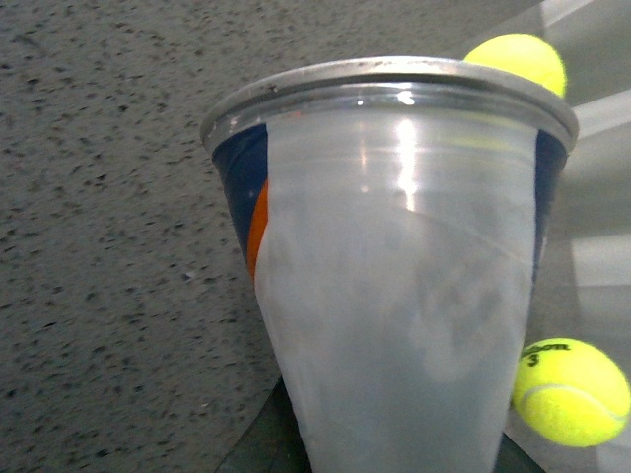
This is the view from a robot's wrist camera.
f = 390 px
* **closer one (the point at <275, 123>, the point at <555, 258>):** The point at <275, 123>.
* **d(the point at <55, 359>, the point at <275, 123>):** 0.090 metres.
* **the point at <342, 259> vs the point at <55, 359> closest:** The point at <342, 259>.
